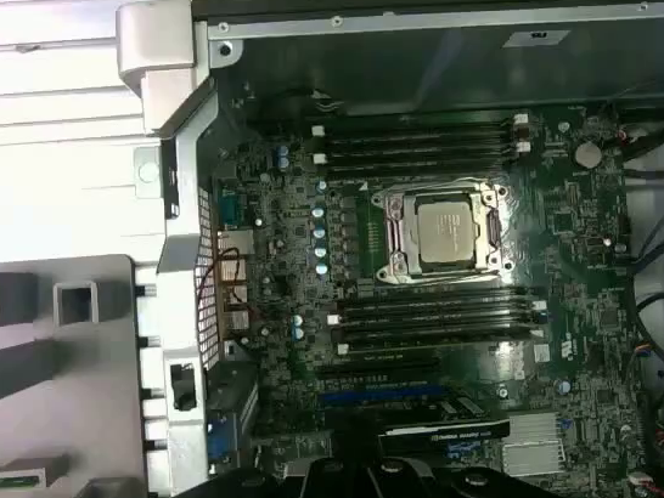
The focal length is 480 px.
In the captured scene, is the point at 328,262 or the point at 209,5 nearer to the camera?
the point at 209,5

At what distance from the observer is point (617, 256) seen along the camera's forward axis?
365mm

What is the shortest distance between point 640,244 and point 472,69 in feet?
0.653

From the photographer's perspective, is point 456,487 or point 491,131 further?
point 491,131

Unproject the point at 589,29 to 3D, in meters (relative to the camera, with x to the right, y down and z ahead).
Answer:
(0.130, -0.111, 0.242)

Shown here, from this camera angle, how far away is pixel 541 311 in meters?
0.351

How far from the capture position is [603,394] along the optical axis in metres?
0.361

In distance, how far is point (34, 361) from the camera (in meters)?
0.336

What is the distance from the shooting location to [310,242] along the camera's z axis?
0.357 metres

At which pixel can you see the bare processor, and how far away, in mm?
[445,227], 354 mm

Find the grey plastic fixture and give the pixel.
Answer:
(105,391)

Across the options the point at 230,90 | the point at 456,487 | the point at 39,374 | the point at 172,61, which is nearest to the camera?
the point at 456,487

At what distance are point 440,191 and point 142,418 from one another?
11.18 inches

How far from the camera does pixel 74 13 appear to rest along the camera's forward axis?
1.231 feet

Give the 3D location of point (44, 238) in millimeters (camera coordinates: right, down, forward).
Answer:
(-224, -8, 368)

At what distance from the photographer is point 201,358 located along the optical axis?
0.204 metres

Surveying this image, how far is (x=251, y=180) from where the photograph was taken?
358mm

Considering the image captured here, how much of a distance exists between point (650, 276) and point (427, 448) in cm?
21.3

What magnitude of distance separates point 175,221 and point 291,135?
0.532 feet
